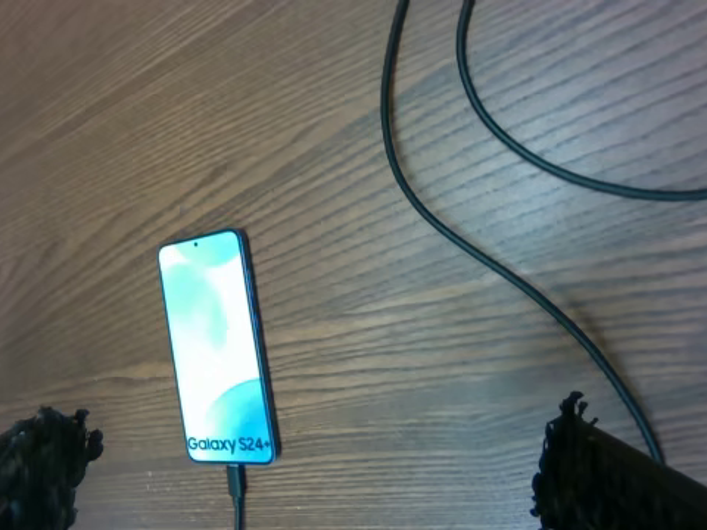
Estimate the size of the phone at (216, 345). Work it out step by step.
Actual span: about 15.7 cm
Edge pixels: (200, 236), (235, 462)
Apparent span = sqrt((235 - 200)^2 + (462 - 236)^2) = 229 px
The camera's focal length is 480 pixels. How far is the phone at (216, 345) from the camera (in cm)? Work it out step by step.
Depth = focal length * actual span / apparent span = 480 * 15.7 / 229 = 32.9 cm
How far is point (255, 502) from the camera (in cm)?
33.1
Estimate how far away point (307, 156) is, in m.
0.31
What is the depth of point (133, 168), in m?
0.37
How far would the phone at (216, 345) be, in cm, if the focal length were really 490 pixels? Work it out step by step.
Depth = focal length * actual span / apparent span = 490 * 15.7 / 229 = 33.6 cm
